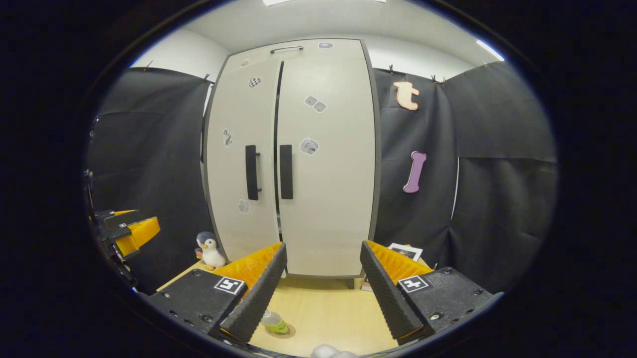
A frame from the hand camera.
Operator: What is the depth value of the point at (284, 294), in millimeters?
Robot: 506
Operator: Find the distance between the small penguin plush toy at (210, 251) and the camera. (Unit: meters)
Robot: 0.584
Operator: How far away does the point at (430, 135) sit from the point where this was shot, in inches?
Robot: 33.7
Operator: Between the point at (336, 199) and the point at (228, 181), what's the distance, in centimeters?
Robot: 33.5
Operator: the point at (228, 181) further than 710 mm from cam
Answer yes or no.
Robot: no
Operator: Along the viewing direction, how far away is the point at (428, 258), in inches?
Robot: 38.3
